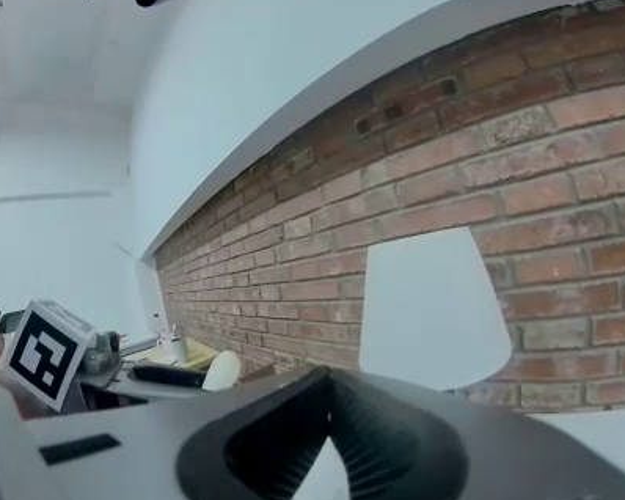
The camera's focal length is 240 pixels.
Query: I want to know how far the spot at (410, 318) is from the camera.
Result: around 237mm
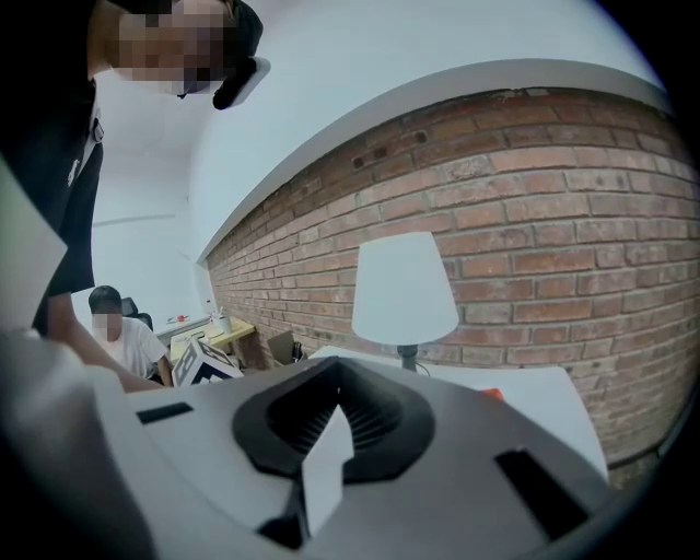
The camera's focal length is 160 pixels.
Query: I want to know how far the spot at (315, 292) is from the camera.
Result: around 641mm
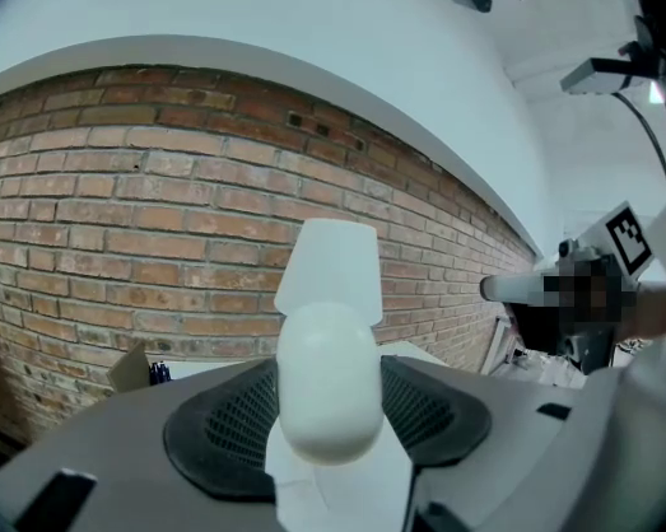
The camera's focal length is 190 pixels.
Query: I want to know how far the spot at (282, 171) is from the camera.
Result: around 419mm
